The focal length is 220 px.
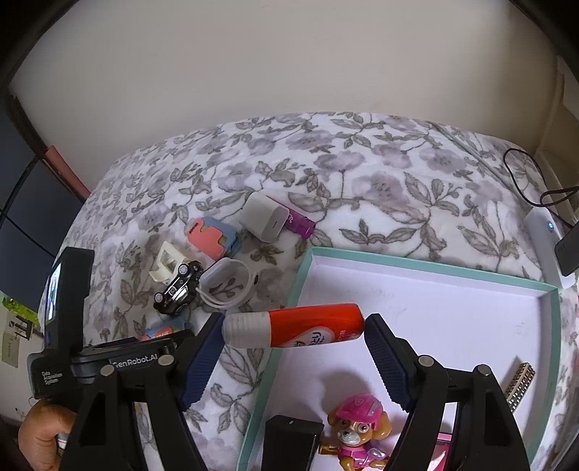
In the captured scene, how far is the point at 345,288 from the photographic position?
0.198 meters

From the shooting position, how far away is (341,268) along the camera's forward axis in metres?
0.208

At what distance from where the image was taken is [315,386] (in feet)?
0.535

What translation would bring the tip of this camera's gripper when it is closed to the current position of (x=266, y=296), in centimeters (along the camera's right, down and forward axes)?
(-2.8, 0.5, 8.7)

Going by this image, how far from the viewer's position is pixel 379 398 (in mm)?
145

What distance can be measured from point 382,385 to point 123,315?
1.101 ft

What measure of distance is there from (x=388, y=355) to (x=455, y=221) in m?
0.206

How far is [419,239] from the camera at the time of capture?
0.205 metres

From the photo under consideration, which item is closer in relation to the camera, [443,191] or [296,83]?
[443,191]

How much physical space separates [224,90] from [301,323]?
1.661 ft

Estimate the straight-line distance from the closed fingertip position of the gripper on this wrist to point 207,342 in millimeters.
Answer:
57

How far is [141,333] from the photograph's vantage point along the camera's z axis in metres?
0.225

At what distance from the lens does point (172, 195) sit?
0.333 m

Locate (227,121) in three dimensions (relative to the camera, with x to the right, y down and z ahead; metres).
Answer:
(-0.156, -0.317, 0.442)

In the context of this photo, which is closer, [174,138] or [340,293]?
[340,293]

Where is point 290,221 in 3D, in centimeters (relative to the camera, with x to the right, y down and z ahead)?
(-0.4, -3.7, 24.1)

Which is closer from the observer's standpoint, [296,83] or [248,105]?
[296,83]

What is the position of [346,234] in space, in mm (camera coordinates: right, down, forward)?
(55, -21, 228)

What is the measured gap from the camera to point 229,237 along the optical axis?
241 mm

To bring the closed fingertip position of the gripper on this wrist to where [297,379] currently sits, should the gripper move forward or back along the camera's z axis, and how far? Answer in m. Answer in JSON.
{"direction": "forward", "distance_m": 0.040}

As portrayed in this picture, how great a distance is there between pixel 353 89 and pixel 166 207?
1.296ft

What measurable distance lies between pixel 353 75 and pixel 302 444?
50.5 centimetres

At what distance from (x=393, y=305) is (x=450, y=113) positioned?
0.397 metres

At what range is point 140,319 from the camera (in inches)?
9.28

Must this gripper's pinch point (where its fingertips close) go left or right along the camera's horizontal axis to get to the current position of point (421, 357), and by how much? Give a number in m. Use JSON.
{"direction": "right", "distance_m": 0.049}

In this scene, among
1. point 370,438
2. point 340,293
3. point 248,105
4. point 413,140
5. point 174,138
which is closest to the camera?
point 370,438

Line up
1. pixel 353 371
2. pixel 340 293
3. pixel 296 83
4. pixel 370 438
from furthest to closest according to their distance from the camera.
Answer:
pixel 296 83 > pixel 340 293 > pixel 353 371 > pixel 370 438
